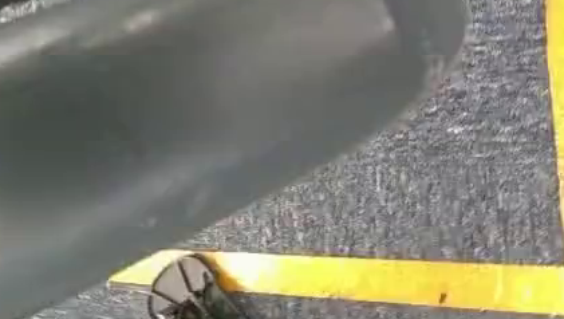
If I'm looking through this camera, how far away is the surface at (x=460, y=217)?
7.1 in.
Less than 5 in between the lens and the surface at (x=450, y=117)?
Nope.
I want to know how far the surface at (x=444, y=122) is from the camera.
7.1 in.
depth of the surface at (x=453, y=213)
7.1 in.
How far does the camera sit from the surface at (x=484, y=240)?
7.0 in.
The surface at (x=523, y=59): less than 4 in from camera?
Nope.
How far off is the surface at (x=488, y=94) from whoever took this picture?
6.9 in.
